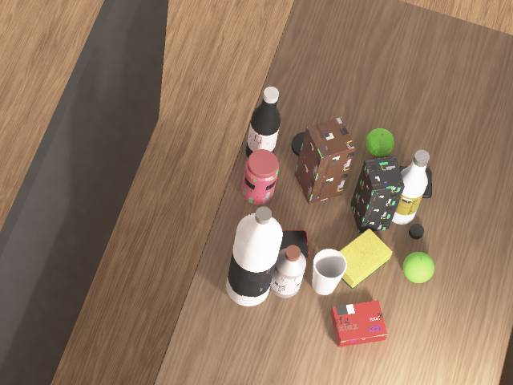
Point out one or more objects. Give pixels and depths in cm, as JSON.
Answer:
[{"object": "bottle", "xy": [264, 123], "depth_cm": 308.0}]

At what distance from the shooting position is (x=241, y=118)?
424.5 cm

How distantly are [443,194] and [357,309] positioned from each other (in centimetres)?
35.4

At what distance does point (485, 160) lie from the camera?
327.1cm

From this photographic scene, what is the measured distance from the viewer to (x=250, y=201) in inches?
123.97

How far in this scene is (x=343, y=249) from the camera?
3.09 metres

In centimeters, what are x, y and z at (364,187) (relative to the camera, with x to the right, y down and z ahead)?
(21.8, -1.1, 305.6)

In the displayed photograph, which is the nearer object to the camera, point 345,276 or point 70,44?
point 345,276

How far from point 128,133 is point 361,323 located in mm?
1010

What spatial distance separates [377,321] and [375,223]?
0.22 meters

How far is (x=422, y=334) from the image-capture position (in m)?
3.05

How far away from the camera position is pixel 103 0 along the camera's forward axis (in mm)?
4396

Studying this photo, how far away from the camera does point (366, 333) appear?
9.871 feet

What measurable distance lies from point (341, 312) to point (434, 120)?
536mm

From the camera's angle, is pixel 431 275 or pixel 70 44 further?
pixel 70 44

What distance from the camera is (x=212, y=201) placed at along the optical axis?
4105mm

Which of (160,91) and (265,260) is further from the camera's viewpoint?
(160,91)

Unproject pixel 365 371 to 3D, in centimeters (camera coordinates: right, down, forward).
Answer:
(21.6, 35.6, 299.9)
